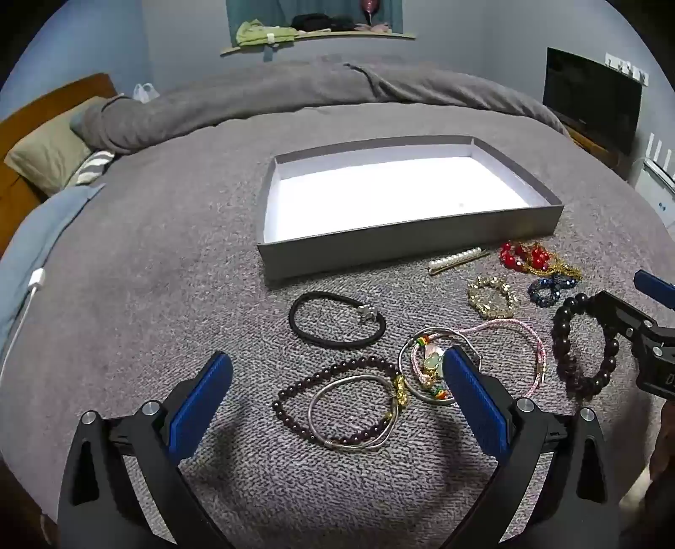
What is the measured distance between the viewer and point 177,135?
62.0cm

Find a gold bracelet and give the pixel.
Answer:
(492, 297)

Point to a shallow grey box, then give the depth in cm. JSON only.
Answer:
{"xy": [404, 244], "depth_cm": 18.8}

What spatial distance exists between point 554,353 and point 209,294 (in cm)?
26.4

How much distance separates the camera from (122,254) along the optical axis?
0.253m

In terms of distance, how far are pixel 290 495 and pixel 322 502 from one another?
0.016 m

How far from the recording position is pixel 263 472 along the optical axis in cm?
10.1

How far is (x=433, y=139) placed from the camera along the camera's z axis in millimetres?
309

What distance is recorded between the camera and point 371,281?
0.621ft

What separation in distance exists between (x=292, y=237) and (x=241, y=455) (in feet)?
0.603

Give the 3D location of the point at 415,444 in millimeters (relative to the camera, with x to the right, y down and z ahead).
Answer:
(39, 84, 108)

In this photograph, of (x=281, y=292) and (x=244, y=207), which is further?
(x=244, y=207)

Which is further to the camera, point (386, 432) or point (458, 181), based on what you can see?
point (458, 181)

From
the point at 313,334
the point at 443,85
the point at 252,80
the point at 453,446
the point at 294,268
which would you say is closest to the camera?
the point at 453,446

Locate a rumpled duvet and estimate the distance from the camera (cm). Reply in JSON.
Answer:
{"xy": [295, 92], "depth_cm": 59.4}

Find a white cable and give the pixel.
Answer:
(35, 282)

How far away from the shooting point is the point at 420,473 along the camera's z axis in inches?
3.81

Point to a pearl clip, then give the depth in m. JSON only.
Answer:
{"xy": [458, 259], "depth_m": 0.191}

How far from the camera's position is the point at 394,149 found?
31.5 centimetres

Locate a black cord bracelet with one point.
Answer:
(338,321)

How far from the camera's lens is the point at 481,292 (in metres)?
0.171

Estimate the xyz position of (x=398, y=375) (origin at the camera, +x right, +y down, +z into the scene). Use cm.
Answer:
(3.3, 5.3, 13.3)

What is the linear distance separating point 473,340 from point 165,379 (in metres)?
0.204
